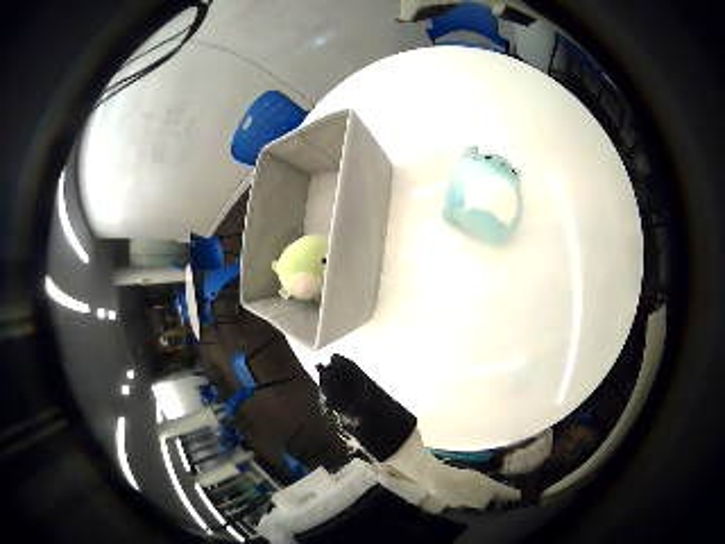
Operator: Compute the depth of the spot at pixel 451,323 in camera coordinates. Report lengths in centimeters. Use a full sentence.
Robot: The spot at pixel 451,323 lies at roughly 26.3 centimeters from the camera.
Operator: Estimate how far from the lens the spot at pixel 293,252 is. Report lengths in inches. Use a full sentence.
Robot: The distance between the lens and the spot at pixel 293,252 is 11.1 inches.
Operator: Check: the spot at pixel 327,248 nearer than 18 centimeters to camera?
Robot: No
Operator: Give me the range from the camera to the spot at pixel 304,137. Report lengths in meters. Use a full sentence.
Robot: The spot at pixel 304,137 is at a depth of 0.240 meters.
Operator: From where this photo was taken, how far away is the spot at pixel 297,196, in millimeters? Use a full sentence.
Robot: From the viewpoint of this photo, the spot at pixel 297,196 is 385 millimeters away.
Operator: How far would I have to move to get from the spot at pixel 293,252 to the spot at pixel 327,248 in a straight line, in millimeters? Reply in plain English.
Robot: Straight-line distance, the spot at pixel 293,252 to the spot at pixel 327,248: 60 millimeters.
